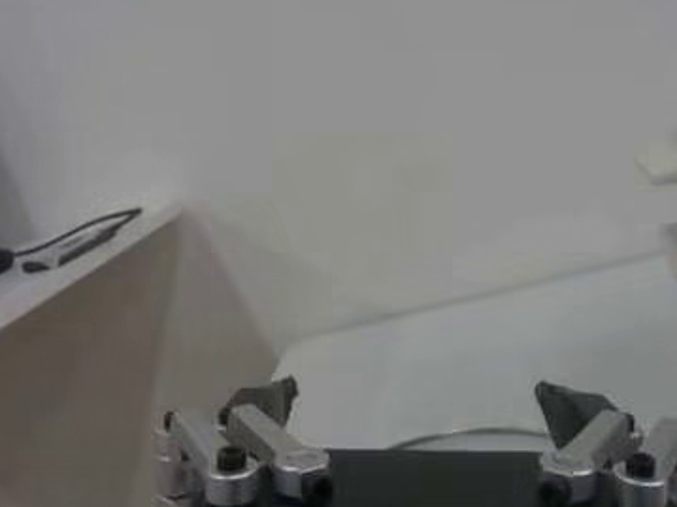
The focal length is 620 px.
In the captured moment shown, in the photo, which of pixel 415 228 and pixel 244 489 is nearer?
pixel 244 489

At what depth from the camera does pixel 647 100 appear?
0.625m

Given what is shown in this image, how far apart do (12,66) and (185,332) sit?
1.242 feet

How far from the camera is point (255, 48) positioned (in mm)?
694

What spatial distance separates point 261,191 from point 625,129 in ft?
1.364

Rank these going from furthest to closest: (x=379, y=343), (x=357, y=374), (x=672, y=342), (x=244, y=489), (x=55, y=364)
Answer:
(x=55, y=364) → (x=379, y=343) → (x=357, y=374) → (x=672, y=342) → (x=244, y=489)

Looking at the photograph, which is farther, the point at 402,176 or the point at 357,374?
the point at 402,176

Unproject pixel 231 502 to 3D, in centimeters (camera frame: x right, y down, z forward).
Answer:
(-2.5, 5.9, 15.1)

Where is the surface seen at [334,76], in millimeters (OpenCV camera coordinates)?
(-3, -196, 686)

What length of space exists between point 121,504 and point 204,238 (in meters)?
0.440

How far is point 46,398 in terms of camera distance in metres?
0.902

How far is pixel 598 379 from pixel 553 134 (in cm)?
28.6

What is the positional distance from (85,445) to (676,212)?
2.739 ft

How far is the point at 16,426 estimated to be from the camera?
930 mm

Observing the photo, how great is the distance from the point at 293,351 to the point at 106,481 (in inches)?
15.34

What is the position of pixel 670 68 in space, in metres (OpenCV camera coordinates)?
(0.346, -0.193, 0.612)

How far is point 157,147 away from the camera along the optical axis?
0.753 meters

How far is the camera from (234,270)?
780mm

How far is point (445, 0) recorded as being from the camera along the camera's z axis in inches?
25.16

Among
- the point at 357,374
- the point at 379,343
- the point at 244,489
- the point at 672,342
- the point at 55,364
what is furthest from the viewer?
the point at 55,364

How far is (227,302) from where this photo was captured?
796 mm

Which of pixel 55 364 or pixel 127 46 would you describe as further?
pixel 55 364

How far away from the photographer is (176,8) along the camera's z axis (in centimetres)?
70.0
